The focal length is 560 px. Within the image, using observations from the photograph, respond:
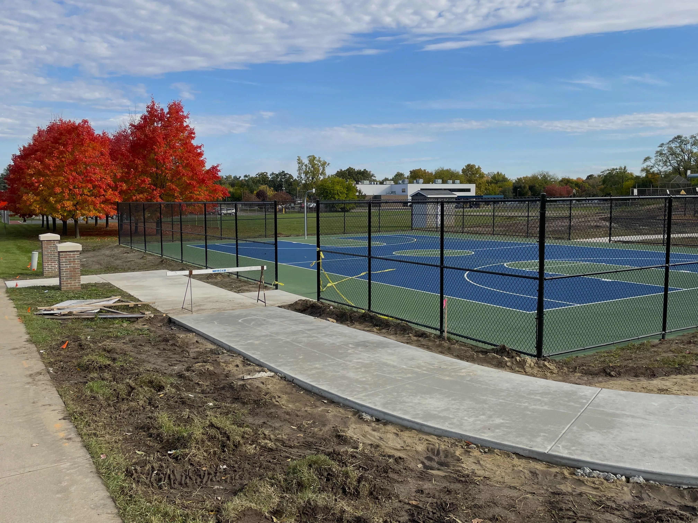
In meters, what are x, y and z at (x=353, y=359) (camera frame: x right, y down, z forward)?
(0.06, 1.55, 8.80)

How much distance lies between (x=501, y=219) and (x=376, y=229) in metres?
9.17

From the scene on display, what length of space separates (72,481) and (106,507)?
669 millimetres

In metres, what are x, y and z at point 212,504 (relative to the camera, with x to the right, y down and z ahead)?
(-1.12, 2.00, 4.60)

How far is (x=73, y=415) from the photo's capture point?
6582mm

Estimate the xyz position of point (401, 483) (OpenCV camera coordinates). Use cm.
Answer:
(47, 198, 498)

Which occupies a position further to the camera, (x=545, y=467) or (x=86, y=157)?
(x=86, y=157)

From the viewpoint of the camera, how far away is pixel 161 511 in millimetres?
4441

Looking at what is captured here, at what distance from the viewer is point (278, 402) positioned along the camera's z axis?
7121 mm

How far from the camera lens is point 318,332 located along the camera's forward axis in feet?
34.9

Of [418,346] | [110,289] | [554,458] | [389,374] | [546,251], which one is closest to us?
[554,458]

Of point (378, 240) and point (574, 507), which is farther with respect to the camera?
point (378, 240)

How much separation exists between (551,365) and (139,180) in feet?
119

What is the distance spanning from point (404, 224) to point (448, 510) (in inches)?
1643

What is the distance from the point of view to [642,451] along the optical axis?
5.36 meters

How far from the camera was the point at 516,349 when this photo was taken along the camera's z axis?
9688mm

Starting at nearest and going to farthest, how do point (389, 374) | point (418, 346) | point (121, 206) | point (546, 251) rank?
point (389, 374)
point (418, 346)
point (546, 251)
point (121, 206)

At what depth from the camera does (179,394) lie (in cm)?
746

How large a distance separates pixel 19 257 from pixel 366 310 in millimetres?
22600

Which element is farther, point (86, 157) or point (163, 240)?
point (86, 157)

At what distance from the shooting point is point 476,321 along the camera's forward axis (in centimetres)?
1230

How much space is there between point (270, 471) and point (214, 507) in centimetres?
74

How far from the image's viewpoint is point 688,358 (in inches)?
351
